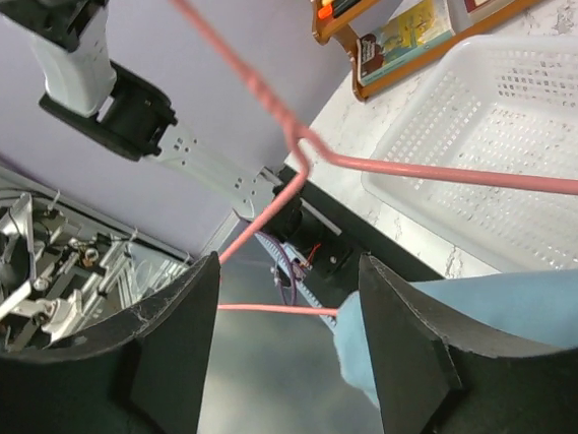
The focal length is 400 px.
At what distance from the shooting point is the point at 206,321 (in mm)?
126

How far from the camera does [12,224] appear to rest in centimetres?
75.3

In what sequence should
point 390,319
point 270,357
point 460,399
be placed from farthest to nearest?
point 270,357, point 390,319, point 460,399

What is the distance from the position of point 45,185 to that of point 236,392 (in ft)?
1.784

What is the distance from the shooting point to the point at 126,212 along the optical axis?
0.876m

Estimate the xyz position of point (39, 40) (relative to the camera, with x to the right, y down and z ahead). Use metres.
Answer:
(-0.202, -0.143, 0.316)

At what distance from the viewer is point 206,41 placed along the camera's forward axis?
2.648ft

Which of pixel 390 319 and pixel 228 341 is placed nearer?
pixel 390 319

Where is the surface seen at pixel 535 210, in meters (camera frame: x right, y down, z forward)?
(0.303, -0.008, 0.479)

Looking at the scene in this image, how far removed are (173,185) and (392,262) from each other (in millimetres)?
532

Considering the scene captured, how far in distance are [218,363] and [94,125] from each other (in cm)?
50.2

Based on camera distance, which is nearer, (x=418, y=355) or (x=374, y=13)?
(x=418, y=355)

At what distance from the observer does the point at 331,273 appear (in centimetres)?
66.1

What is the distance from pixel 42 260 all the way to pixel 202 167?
50.4 cm

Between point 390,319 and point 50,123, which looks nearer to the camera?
point 390,319

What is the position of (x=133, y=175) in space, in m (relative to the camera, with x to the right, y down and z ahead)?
(-0.332, -0.089, 0.849)

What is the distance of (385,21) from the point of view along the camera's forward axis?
893 mm

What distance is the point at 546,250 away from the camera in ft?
1.481

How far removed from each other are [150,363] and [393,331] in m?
0.057

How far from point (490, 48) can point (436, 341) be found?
1.860ft

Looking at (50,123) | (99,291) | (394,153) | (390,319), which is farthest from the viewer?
(99,291)

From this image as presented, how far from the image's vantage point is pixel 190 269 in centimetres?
12.7

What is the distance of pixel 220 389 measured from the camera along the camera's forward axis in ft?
2.414
